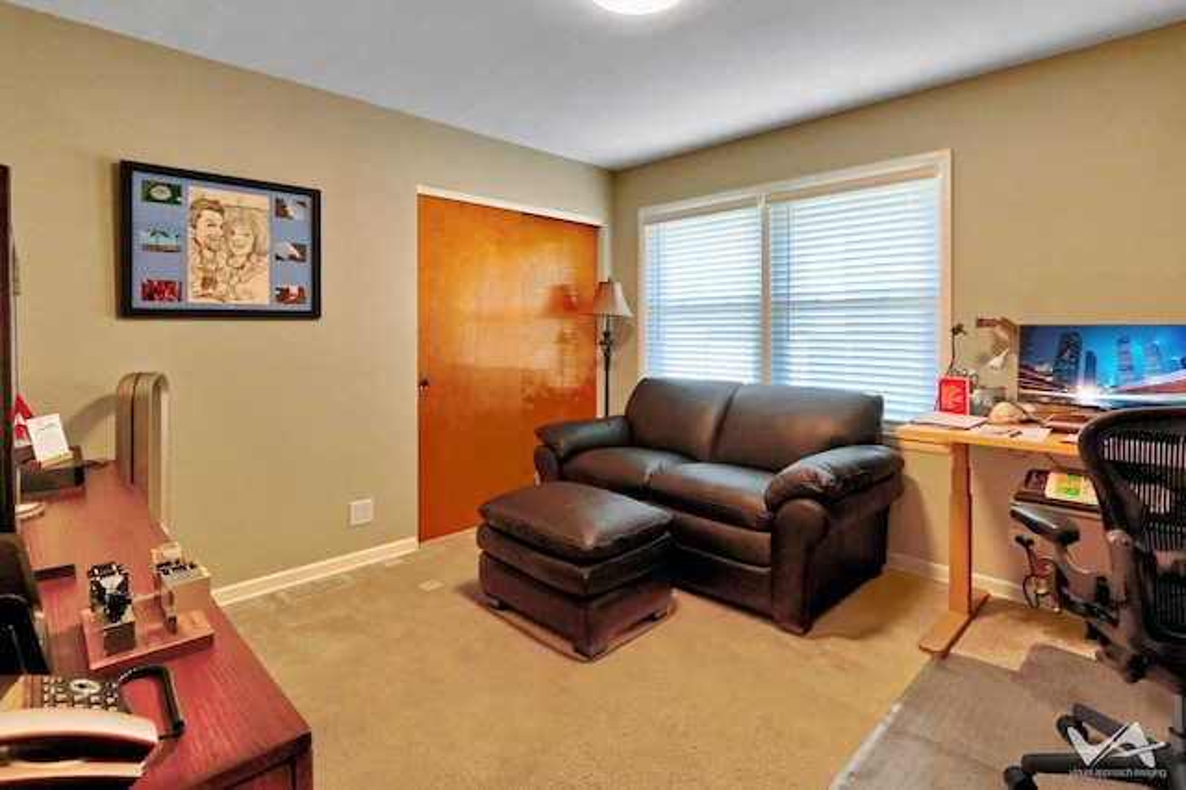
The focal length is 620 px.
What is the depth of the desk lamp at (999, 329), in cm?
282.8
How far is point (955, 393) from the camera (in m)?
2.77
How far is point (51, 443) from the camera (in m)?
2.00
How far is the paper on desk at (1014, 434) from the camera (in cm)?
237.9
